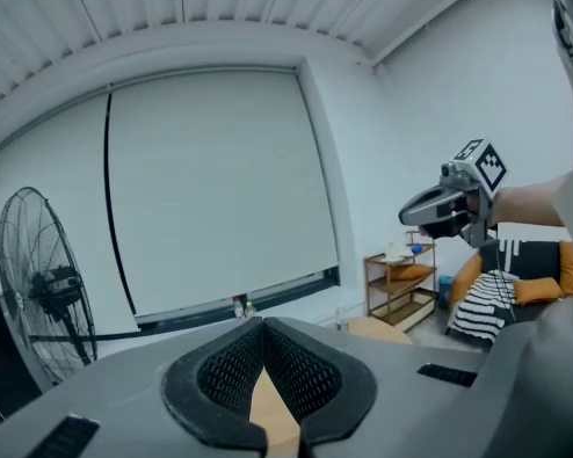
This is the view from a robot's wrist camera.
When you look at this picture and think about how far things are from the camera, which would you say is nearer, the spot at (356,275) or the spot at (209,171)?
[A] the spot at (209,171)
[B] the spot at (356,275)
[A] the spot at (209,171)
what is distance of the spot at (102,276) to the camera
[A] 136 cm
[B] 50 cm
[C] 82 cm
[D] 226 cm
[C] 82 cm
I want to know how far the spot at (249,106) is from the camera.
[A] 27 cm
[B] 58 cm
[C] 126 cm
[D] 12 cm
[C] 126 cm
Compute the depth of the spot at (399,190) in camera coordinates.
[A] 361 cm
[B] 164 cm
[B] 164 cm
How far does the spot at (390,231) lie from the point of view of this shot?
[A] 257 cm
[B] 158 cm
[B] 158 cm
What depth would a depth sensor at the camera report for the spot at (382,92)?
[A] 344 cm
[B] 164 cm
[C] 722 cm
[B] 164 cm
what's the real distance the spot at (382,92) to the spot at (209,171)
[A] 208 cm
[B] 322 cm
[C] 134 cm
[A] 208 cm
